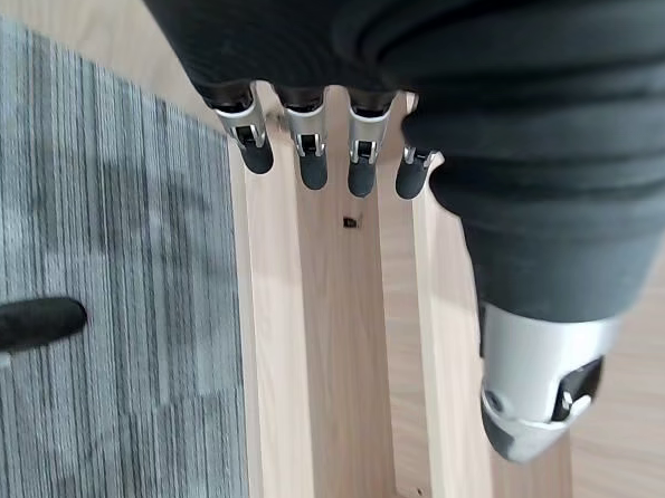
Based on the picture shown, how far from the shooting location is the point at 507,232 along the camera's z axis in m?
0.06

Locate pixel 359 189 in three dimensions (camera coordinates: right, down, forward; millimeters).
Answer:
(15, -32, 189)

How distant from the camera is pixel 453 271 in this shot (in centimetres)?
36.2

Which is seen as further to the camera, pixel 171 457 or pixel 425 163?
pixel 171 457

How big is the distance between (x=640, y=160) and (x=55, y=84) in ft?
2.26

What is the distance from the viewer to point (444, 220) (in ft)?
1.17

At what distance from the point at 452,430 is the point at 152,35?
57.3 cm

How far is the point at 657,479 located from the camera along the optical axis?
17.35 inches

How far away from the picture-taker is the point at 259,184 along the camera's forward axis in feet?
2.17

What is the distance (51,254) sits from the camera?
1.653 ft

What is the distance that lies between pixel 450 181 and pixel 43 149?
632 millimetres

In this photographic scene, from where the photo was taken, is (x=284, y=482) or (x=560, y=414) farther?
(x=284, y=482)

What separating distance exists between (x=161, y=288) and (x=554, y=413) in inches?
24.47

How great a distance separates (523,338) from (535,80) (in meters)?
0.04

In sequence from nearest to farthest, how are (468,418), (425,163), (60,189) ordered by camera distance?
(425,163)
(468,418)
(60,189)

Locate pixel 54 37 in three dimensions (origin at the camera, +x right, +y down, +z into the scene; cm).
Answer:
(-36.4, -27.7, 47.8)

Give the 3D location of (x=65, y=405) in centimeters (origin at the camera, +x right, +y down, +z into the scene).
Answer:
(-38.6, 22.7, 49.3)

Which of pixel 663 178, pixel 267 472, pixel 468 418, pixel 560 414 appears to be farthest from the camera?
pixel 267 472

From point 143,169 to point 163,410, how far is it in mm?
406

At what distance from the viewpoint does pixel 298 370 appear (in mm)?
671

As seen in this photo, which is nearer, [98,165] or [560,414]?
[560,414]

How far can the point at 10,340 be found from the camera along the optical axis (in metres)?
0.45

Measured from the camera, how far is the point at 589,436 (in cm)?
50.4
